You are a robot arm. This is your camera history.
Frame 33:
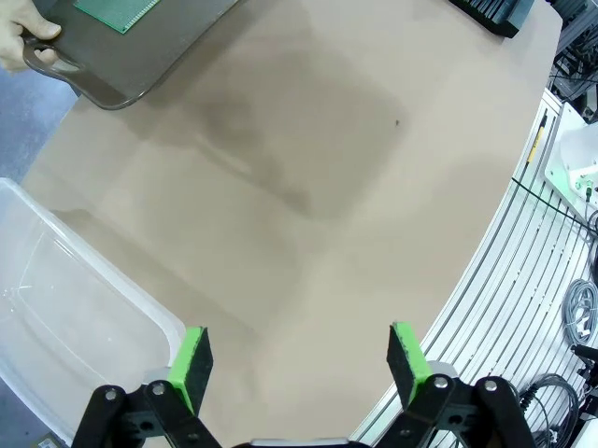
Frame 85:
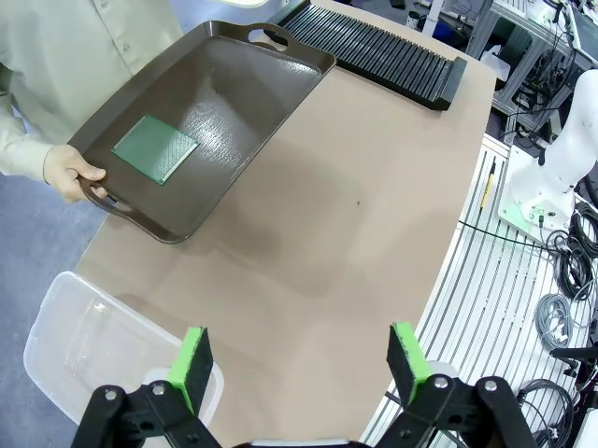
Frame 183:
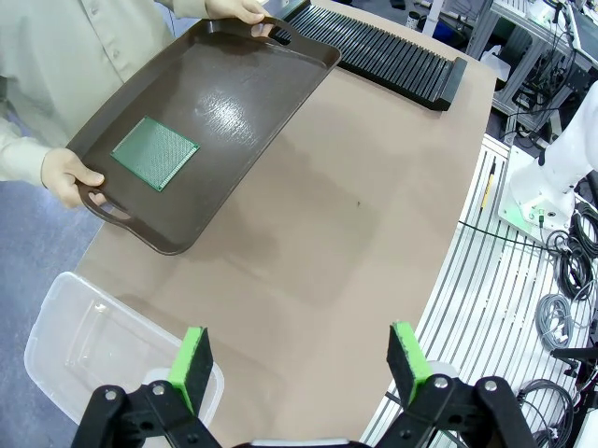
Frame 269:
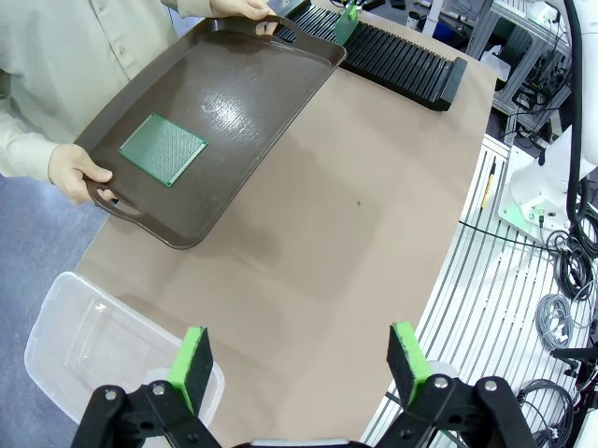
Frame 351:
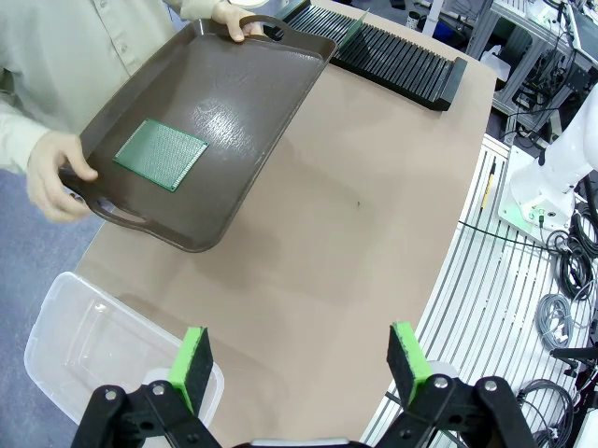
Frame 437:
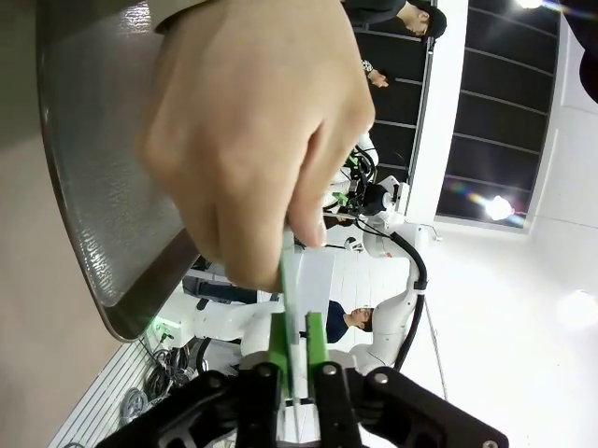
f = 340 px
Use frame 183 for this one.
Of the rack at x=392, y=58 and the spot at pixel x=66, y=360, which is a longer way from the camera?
The rack at x=392, y=58.
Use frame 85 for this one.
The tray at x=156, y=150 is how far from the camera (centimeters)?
43.3cm.
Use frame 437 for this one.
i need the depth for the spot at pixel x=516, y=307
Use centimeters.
397.8cm.
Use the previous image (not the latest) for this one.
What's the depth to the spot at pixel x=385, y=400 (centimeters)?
58.7cm.
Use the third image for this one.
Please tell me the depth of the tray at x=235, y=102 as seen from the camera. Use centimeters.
47.6cm.
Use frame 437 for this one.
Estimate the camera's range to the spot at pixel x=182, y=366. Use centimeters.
108.1cm.
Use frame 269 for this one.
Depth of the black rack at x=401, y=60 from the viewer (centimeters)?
71.1cm.
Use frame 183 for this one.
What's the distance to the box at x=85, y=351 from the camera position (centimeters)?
49.6cm.
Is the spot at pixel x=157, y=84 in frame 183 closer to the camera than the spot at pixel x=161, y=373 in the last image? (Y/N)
Y.
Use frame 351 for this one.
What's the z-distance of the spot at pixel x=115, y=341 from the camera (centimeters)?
50.6cm.
